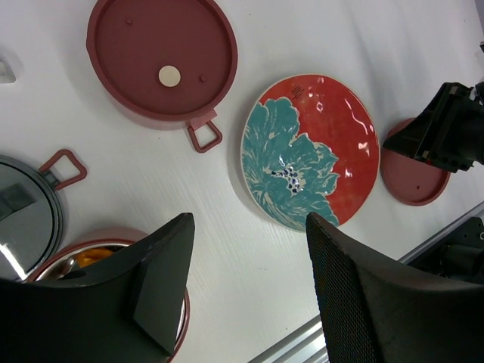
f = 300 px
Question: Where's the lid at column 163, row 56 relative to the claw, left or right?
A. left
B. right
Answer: A.

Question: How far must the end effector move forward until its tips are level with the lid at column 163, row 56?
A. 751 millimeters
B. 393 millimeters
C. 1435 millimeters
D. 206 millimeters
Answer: D.

